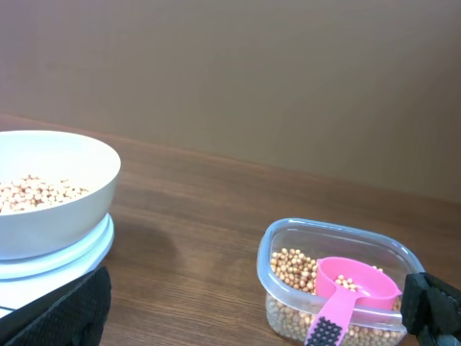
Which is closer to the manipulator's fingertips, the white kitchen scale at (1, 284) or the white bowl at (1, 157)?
The white kitchen scale
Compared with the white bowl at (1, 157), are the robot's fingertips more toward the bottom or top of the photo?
Bottom
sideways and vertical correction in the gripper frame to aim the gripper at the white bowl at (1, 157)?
28.6 cm left / 5.3 cm down
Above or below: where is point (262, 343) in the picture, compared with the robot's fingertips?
Below
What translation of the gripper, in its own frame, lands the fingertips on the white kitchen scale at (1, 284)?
22.1 cm left / 12.4 cm down / 12.5 cm forward
